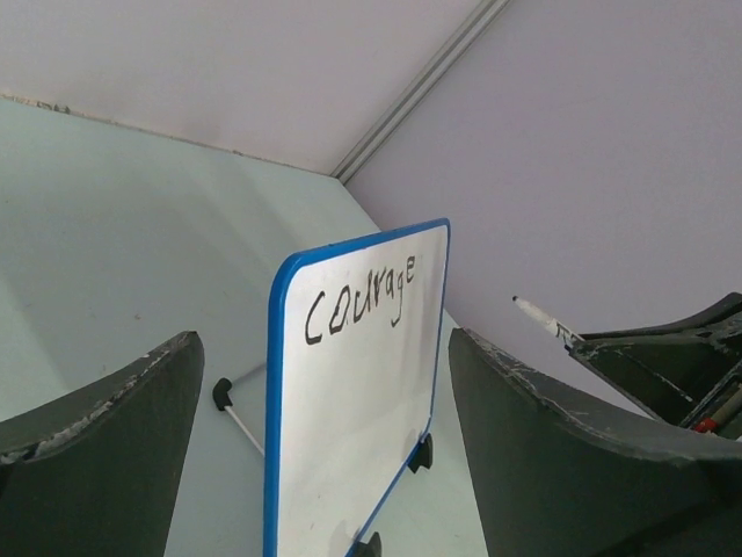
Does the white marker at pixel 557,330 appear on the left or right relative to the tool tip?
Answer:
Right
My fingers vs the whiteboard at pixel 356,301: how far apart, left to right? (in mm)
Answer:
16 mm right
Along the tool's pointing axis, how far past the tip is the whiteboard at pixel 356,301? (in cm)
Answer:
8.7 cm
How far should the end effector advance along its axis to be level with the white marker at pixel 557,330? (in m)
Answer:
0.119 m
